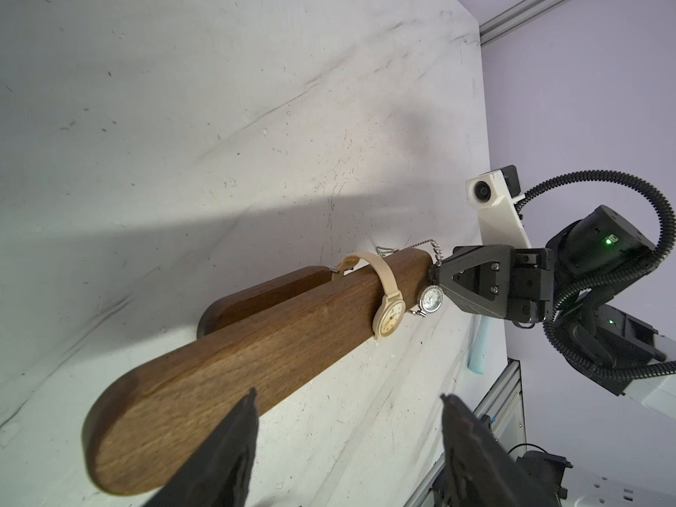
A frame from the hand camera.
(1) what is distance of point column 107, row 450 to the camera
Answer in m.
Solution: 0.113 m.
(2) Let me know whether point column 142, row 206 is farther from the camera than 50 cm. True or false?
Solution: False.
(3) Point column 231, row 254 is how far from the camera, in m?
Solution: 0.231 m.
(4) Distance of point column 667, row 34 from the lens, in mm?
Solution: 436 mm.
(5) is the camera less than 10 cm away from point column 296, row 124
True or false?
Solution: False.
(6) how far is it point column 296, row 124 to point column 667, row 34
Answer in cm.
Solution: 64.8 cm.
